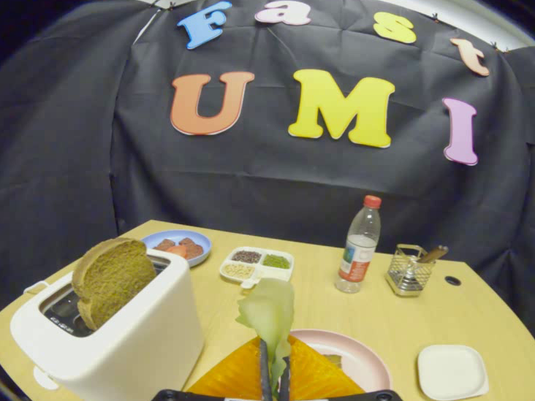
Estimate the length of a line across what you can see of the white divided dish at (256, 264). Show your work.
Physical size ≈ 16.8 cm
Edges: (220, 267), (293, 267)
Size in the image = 293 - 220 = 73 px
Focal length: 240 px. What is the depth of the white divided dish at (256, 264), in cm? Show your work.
Distance from the camera = focal length * physical size / size in the image = 240 * 16.8 / 73 = 55.2 cm
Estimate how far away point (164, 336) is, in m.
0.178
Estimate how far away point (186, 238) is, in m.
0.593
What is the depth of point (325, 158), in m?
0.762
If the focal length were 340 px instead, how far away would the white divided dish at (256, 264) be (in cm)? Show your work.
Distance from the camera = focal length * physical size / size in the image = 340 * 16.8 / 73 = 78.2 cm
